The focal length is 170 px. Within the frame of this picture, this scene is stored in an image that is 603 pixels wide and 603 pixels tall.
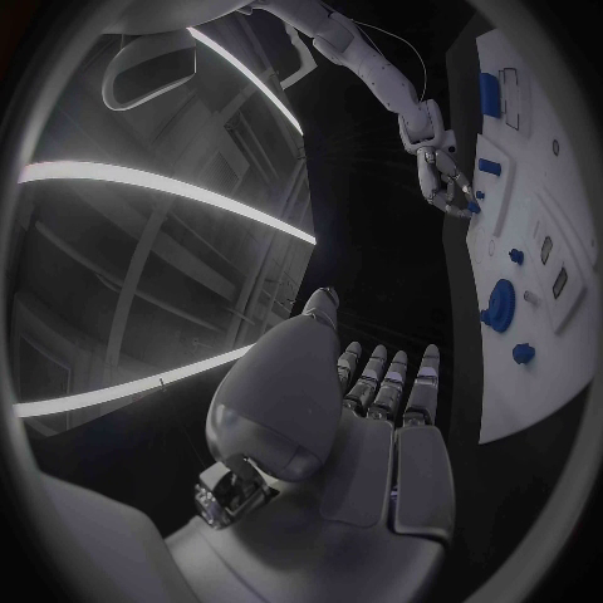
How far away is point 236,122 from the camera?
6.569 ft

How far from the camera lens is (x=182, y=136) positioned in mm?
1536

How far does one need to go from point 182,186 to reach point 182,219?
2.799ft

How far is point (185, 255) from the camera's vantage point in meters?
1.884

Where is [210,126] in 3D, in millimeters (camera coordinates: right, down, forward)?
(-1411, -2083, 1767)

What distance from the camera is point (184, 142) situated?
62.12 inches

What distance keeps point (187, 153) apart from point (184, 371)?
7.355 feet

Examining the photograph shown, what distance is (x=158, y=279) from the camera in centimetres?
170.1

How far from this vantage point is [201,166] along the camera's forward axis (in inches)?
73.25

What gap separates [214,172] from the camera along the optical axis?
6.614 ft

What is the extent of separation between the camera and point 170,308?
6.054ft

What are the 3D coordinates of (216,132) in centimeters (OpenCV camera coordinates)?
(-133.8, -203.8, 186.5)

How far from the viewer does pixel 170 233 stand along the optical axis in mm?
1695

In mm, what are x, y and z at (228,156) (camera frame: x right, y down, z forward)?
(-1201, -1801, 2106)
